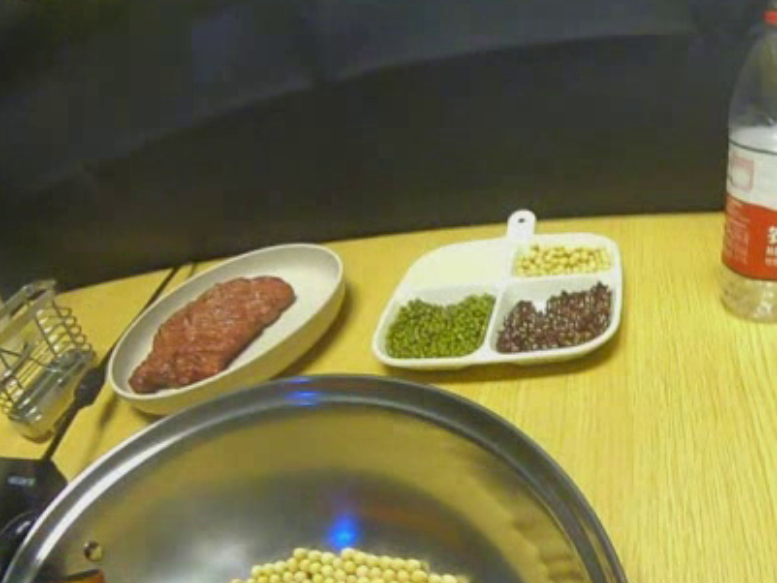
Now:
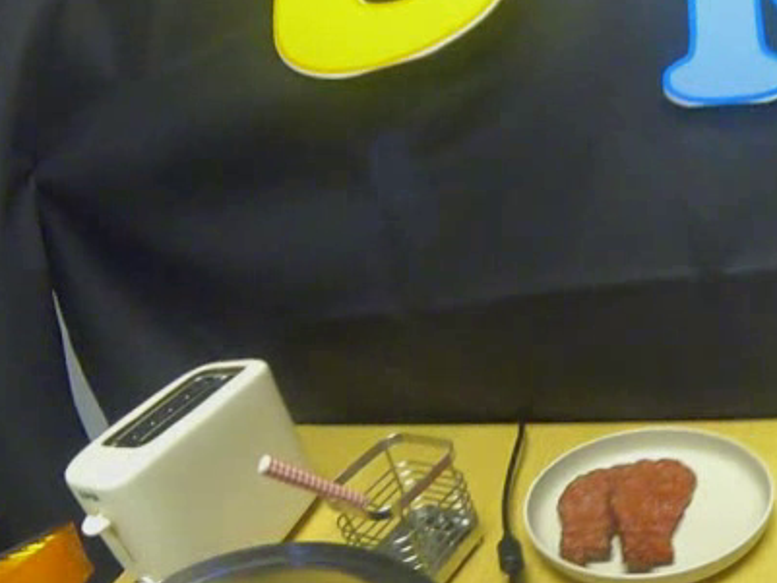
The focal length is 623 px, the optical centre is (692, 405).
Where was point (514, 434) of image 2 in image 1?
[171, 273]
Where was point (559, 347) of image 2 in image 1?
[206, 182]
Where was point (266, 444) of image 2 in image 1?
out of view
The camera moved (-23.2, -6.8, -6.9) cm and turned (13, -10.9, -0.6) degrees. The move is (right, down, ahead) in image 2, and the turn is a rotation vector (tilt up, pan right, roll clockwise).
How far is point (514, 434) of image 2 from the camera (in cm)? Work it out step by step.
Match in image 1: (171, 273)
Lens distortion: too large to triangulate
Depth ≈ 64.5 cm
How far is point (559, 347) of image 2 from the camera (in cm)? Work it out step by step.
Match in image 1: (206, 182)
Lens distortion: too large to triangulate
Depth ≈ 61.2 cm
